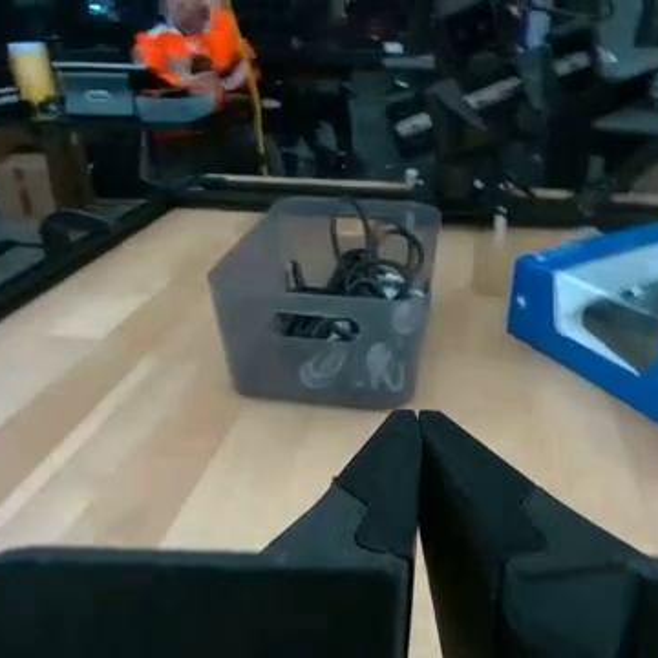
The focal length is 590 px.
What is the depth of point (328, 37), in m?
2.599
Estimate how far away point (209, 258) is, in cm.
61.8
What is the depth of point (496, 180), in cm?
74.9
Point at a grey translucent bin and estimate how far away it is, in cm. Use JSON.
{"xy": [353, 371], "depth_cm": 36.5}
